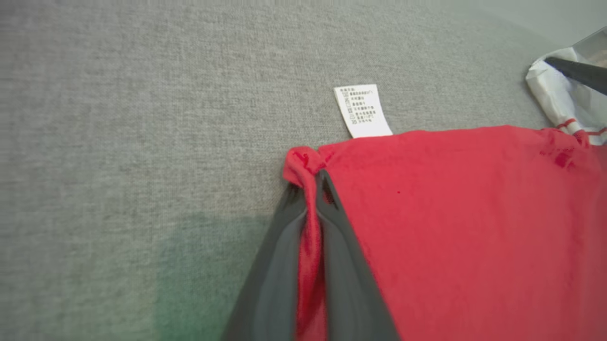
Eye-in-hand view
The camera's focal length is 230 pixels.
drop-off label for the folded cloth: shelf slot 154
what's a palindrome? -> it's a word or phrase that reads the same forwards and backwards, like 'level'.
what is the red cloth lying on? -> the red cloth is lying on a grey woven-looking surface.
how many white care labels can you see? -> just one
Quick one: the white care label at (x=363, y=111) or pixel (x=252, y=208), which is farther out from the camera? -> the white care label at (x=363, y=111)
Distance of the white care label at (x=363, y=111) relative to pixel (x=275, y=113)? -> approximately 0.048 m
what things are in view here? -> red cloth, white tag, dark gripper fingers, grey fabric surface, white cloth with red stripes
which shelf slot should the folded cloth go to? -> slot 154
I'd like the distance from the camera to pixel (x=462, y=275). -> approximately 0.107 m
